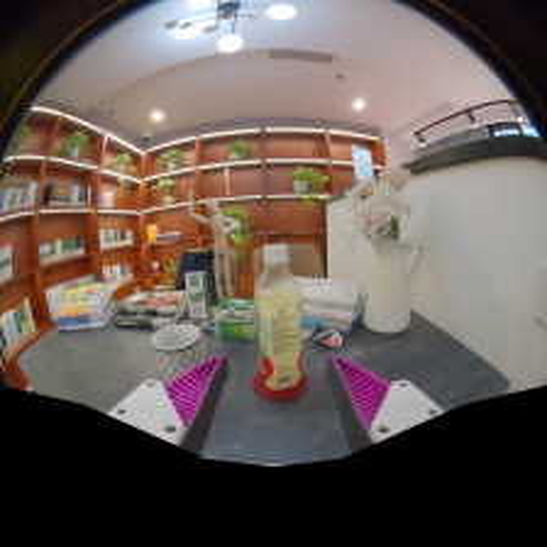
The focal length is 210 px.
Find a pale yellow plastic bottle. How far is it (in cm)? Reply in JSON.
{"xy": [277, 294], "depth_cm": 25.0}
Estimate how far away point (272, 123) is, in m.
2.126
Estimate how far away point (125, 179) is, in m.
1.898
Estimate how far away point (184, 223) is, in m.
2.486
